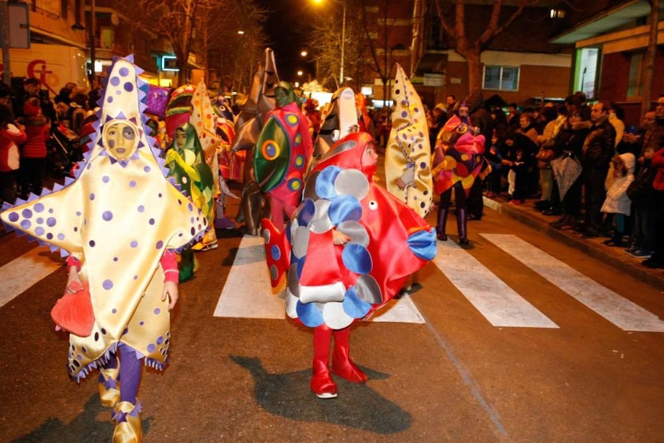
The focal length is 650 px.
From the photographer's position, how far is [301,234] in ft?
14.0

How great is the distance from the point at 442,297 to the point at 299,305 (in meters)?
3.18

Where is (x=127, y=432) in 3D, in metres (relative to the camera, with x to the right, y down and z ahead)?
(-1.16, 1.19, 3.67)

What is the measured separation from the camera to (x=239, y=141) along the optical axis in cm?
979

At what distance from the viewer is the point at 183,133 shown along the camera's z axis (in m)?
7.21

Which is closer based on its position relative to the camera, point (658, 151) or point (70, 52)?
point (658, 151)

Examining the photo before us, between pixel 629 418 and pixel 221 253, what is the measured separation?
5.71 m

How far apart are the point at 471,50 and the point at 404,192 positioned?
484 inches

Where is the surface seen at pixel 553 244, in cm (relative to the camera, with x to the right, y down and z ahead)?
(362, 38, 1058)

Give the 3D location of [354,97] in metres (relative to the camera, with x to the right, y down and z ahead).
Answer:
(0.24, -1.34, 6.98)

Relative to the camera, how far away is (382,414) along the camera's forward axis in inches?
171

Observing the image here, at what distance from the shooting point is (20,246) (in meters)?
8.93

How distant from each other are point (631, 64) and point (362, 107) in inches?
508

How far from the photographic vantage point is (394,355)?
17.6 feet

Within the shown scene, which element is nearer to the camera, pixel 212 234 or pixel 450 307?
pixel 450 307

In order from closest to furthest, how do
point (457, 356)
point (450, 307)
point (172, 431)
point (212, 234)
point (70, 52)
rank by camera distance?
point (172, 431) < point (457, 356) < point (450, 307) < point (212, 234) < point (70, 52)

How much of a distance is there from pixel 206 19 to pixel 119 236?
99.6ft

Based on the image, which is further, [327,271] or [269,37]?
[269,37]

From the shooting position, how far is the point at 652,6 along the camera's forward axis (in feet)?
37.3

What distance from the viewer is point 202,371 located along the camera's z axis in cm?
488

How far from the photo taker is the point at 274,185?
888 cm

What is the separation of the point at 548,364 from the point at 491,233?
5971mm

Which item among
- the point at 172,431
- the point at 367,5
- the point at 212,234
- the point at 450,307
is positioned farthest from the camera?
the point at 367,5
